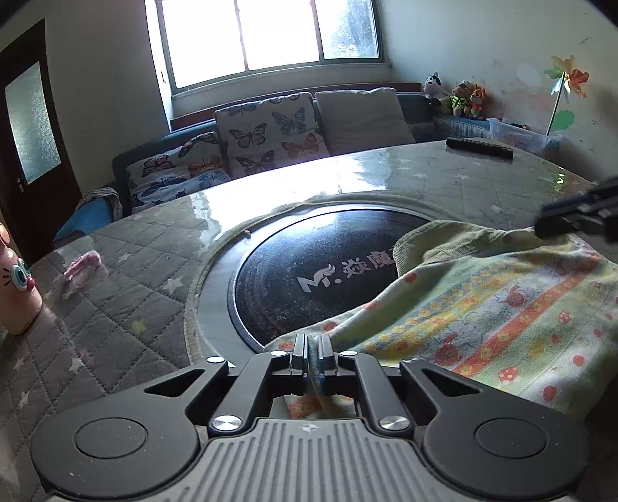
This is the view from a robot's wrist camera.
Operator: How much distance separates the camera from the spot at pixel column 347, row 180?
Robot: 42.3 cm.
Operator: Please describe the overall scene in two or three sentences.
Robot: A black two-jawed gripper is positioned over a table with a quilted, star-patterned grey covering and a dark circular panel, on which a colourful printed cloth lies. Behind the table is a dark sofa with butterfly-patterned cushions beneath a bright window, with a dark door to the left. Several plush toys and a pinwheel are visible at the right, and part of another black device appears at the right edge.
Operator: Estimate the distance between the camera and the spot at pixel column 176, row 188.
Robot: 139.3 cm.
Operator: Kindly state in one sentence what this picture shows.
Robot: The picture shows a black gripper at a patterned cloth on a table in a living room, with a cushioned sofa and a window in the background.
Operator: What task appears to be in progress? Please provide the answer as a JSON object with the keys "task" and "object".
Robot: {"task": "handling a cloth on a table, possibly to fold or spread it", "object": "multicoloured printed cloth"}
